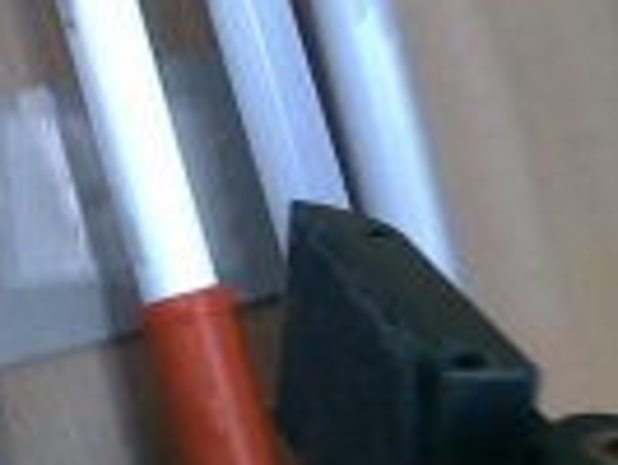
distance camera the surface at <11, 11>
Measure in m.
0.195 m

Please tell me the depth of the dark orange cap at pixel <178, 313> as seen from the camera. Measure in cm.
18.5 cm

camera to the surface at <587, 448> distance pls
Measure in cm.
7.9 cm

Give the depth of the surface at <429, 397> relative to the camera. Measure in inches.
3.1 in

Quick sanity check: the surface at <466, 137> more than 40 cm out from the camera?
no

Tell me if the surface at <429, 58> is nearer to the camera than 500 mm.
yes

